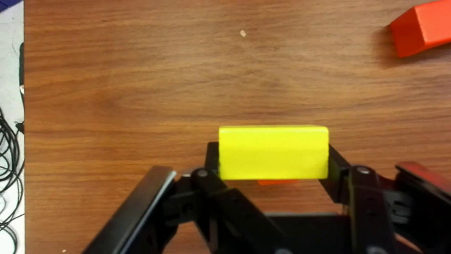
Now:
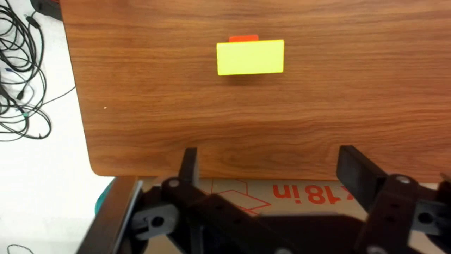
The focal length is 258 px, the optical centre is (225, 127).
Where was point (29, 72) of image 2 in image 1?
[6, 181]
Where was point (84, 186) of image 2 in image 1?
out of view
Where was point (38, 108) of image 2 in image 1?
[6, 223]
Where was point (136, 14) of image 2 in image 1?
[123, 116]
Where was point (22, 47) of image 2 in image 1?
[4, 154]
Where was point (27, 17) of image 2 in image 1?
[17, 124]
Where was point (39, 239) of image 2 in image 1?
out of view
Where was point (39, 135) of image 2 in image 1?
out of view
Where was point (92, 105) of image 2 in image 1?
[45, 245]
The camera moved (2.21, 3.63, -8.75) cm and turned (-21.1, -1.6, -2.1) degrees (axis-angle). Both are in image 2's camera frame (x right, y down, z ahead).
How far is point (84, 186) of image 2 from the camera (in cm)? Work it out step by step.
In image 1: out of view, so can't triangulate
Depth ≈ 126.3 cm
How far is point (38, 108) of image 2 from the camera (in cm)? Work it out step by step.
In image 1: (6, 223)
Lens distortion: small
With the camera's turn undone = (6, 223) rotated by (21.1, 1.6, 2.1) degrees = (29, 116)
Parallax in x = 29 - 38 = -9 px, too small to triangulate
Depth ≈ 114.8 cm
